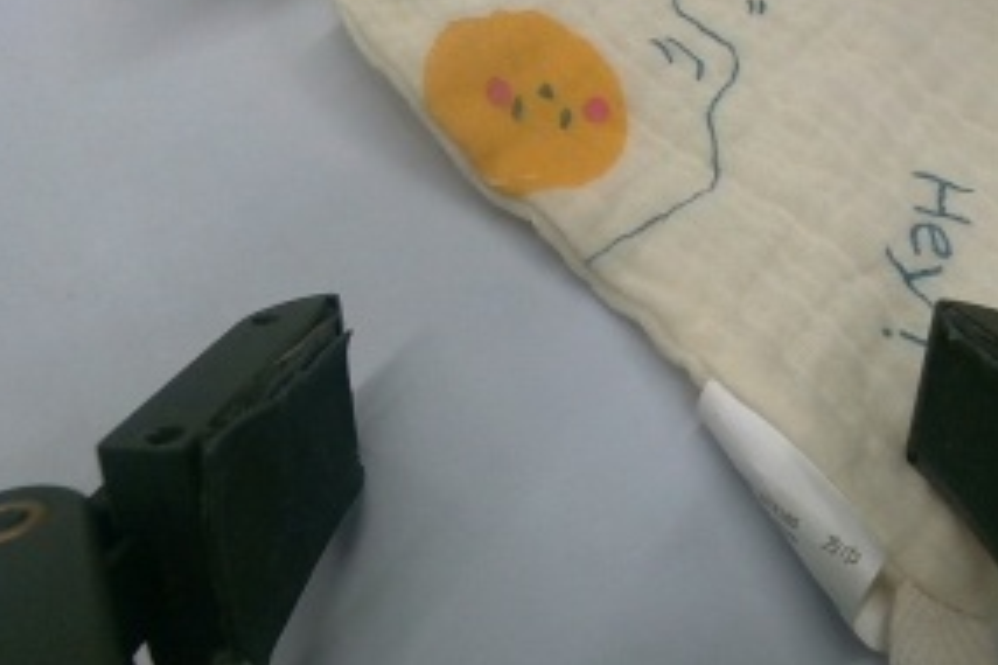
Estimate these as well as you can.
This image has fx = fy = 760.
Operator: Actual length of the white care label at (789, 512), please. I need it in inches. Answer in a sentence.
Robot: Physically, the white care label at (789, 512) is about 1.4 inches in length.
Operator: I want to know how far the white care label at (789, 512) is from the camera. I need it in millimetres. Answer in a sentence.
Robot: The z-distance from the camera to the white care label at (789, 512) is 99 millimetres.
